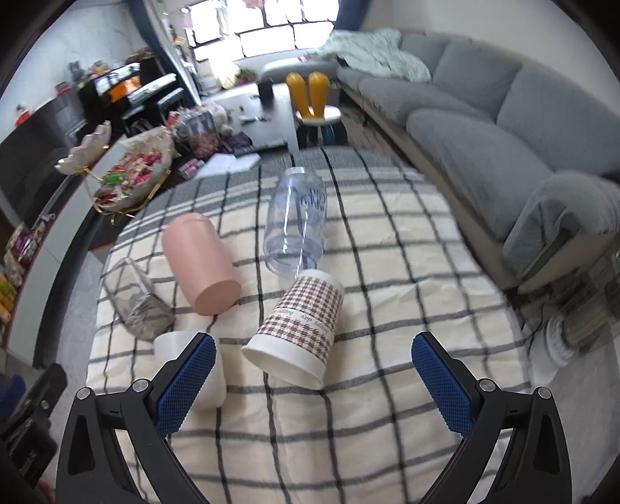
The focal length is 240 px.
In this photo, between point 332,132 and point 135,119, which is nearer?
point 332,132

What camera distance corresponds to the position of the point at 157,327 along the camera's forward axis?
222 mm

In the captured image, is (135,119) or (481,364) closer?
(481,364)

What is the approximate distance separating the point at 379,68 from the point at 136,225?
1.86m

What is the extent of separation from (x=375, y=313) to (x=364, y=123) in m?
1.76

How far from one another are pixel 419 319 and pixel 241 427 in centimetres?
21.0

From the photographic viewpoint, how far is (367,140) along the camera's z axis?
140.8 cm

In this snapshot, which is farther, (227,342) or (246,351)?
(227,342)

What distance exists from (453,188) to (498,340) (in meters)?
0.68

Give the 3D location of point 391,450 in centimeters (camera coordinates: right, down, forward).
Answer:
(7.1, 16.6, 16.0)

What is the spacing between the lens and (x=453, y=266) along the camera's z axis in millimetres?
261

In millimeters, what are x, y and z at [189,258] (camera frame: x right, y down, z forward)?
(-130, -8, 227)

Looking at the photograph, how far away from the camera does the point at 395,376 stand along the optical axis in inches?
7.87

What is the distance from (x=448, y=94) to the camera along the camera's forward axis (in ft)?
3.42

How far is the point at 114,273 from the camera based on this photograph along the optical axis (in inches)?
8.68

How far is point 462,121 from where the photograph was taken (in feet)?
2.35

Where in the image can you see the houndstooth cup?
[300,324]

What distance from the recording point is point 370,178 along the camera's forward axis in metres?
0.36
